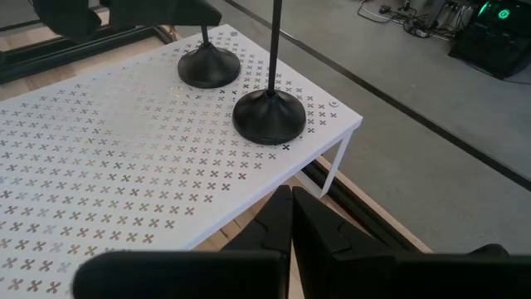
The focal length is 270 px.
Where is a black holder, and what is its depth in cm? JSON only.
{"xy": [209, 66], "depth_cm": 28.1}
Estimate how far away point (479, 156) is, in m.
1.546
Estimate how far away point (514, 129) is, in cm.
170.2
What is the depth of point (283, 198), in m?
0.092
